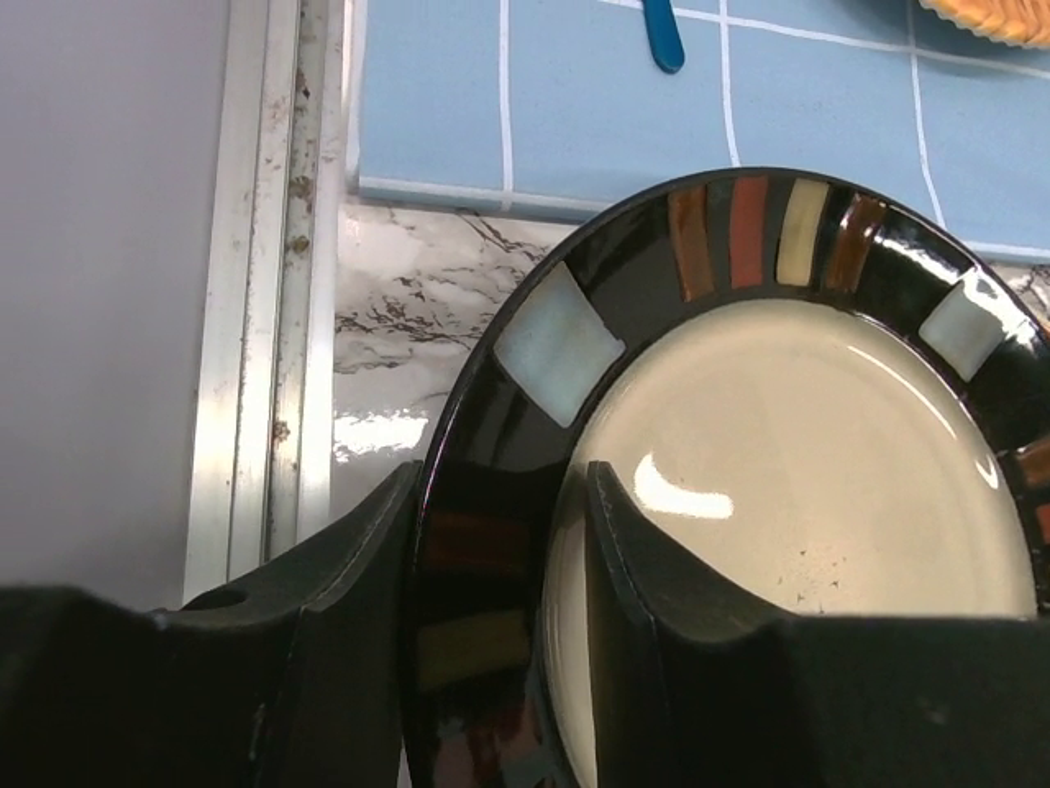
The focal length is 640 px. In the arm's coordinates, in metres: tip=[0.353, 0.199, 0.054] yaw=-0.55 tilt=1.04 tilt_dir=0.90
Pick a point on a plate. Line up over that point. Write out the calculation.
Plate: pixel (808, 381)
Going straight down, the gripper lands at: (501, 482)
Gap right in the image ≈ 0.091 m
Gap up in the image ≈ 0.029 m
Image right, in the arm's axes = (cos(yaw), sin(yaw)) = (cos(-0.55), sin(-0.55)) = (0.853, -0.523)
Image up, in the arm's axes = (-sin(yaw), cos(yaw)) = (0.523, 0.853)
Move = gap right · image right + gap up · image up = 0.091 · (0.853, -0.523) + 0.029 · (0.523, 0.853) = (0.093, -0.023) m
Target = tip + move = (0.353, 0.199) + (0.093, -0.023) = (0.446, 0.176) m
Length of the move = √(0.093² + (-0.023)²) = 0.096 m
Already lined up (within 0.02 m)? 0.096 ≥ 0.02, so no
